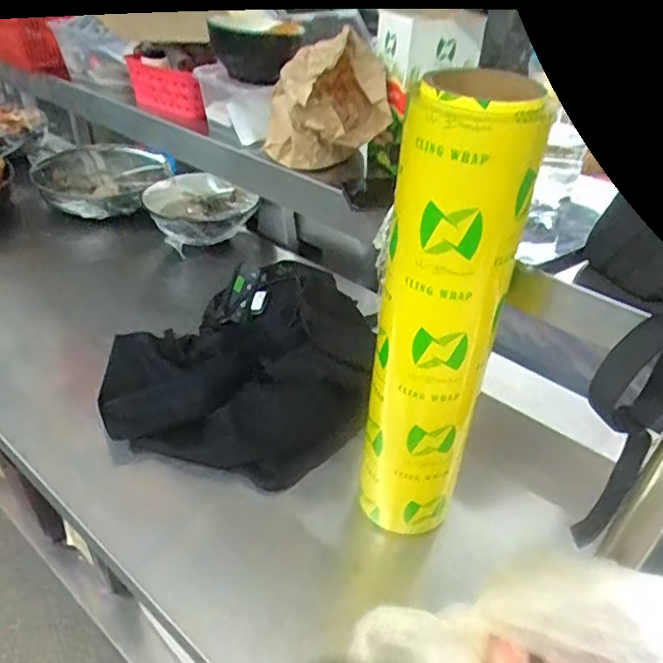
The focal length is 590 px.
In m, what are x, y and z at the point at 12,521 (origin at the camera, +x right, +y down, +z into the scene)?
(-0.741, 0.441, 1.372)

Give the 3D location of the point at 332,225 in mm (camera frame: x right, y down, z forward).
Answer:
(3, -205, 1144)

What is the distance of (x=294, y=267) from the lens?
0.862 metres

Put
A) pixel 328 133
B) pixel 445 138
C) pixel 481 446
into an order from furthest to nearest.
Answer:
pixel 481 446, pixel 328 133, pixel 445 138

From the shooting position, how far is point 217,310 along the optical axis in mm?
847

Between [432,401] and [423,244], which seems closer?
[423,244]

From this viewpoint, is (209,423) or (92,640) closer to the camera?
(209,423)

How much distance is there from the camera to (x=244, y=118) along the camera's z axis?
2.368 ft

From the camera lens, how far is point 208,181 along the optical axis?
1.186 meters

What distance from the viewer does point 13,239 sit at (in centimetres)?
121.3

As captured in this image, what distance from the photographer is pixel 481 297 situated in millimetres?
471

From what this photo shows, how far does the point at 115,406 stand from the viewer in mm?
749

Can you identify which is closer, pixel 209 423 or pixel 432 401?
pixel 432 401

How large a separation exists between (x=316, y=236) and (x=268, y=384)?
1.619 feet

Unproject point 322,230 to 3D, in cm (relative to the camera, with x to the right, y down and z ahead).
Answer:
(-1.8, -19.5, 114.5)

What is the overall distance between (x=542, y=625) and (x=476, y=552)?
203 mm

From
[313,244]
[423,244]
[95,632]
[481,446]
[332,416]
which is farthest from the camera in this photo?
[95,632]

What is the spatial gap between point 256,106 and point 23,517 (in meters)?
1.133

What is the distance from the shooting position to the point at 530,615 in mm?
463

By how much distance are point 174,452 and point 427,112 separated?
49.9 cm

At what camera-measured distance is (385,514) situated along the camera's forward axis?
636 mm

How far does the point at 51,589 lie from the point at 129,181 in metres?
0.930

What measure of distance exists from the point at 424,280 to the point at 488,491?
19.44 inches
